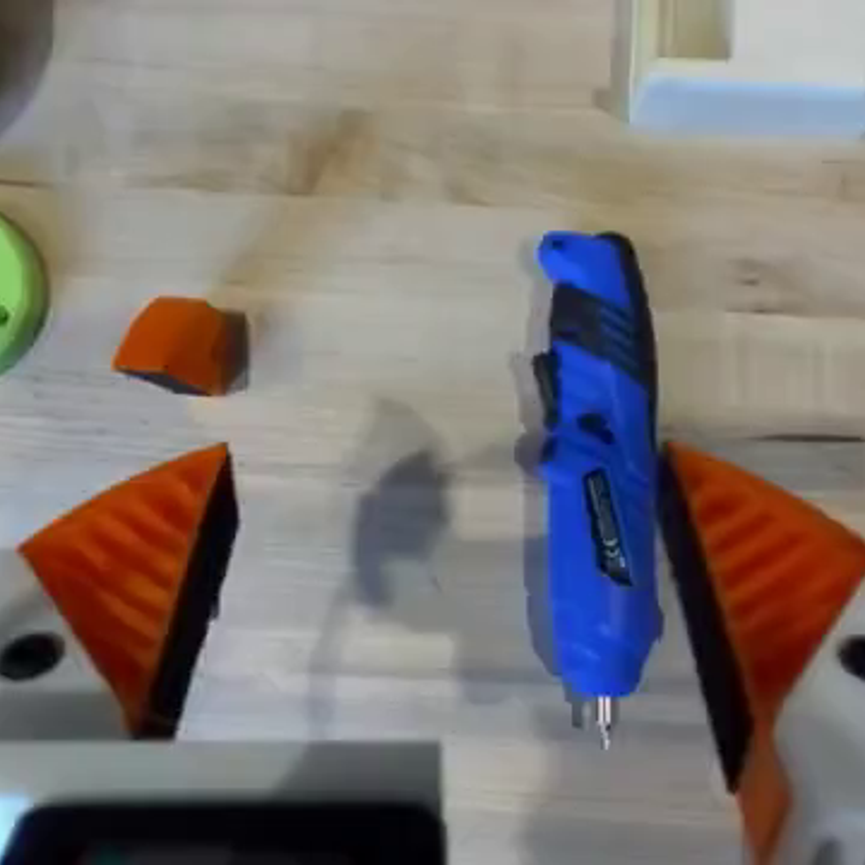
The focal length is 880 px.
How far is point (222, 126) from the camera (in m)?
0.434
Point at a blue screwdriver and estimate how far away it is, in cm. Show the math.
Location: (597, 368)
Edge pixels: (586, 236), (615, 721)
Span in the image = √((615 - 586)² + (721 - 236)²) = 486 px
True span ≈ 22.0 cm
Depth = focal length · true span / span in the image = 880 · 22.0 / 486 = 39.8 cm
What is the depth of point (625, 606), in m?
0.366
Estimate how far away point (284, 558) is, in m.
0.414
